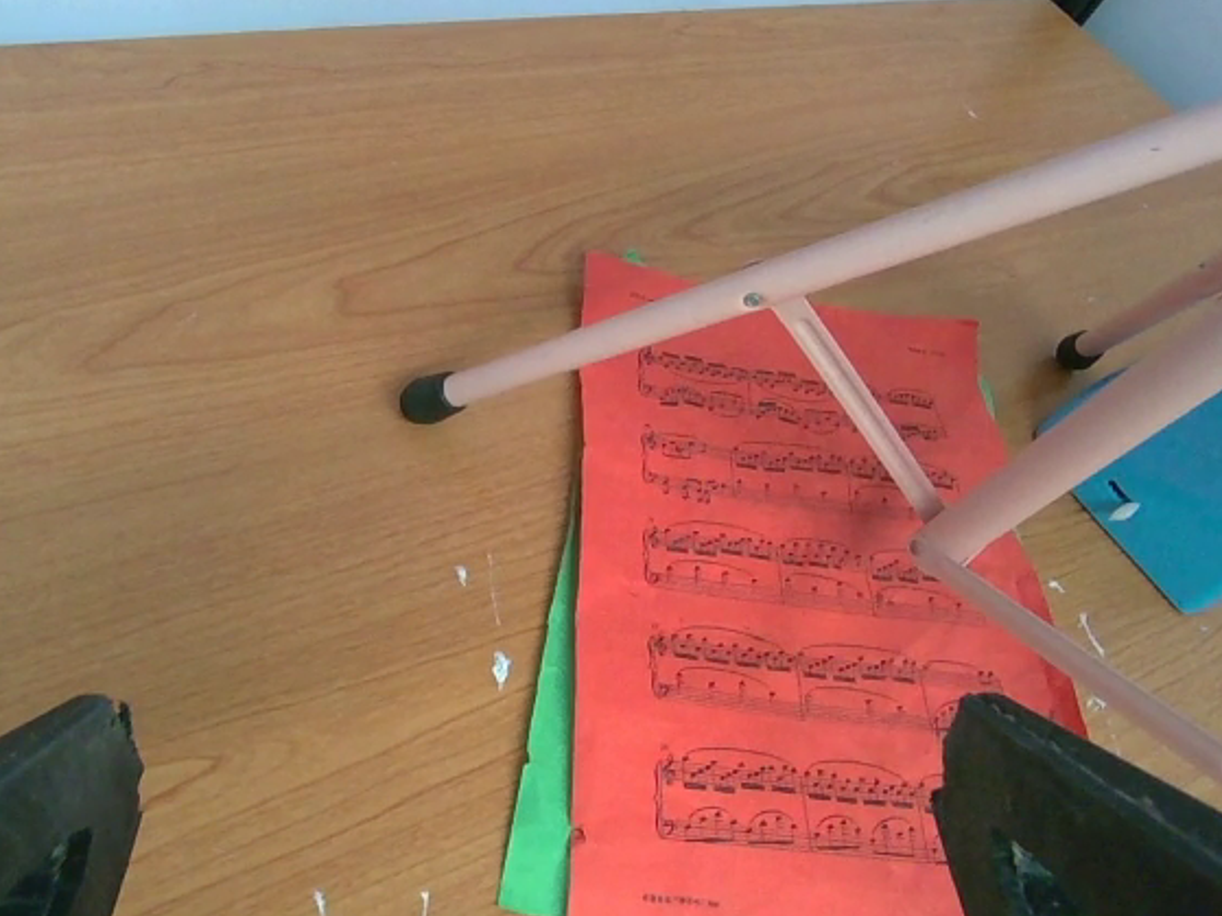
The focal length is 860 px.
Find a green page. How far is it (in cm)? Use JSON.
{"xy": [538, 847], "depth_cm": 27.7}
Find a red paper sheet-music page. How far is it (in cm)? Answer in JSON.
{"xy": [777, 667], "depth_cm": 33.0}
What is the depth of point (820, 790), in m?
0.31
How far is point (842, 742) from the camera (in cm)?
31.9
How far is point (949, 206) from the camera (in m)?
0.22
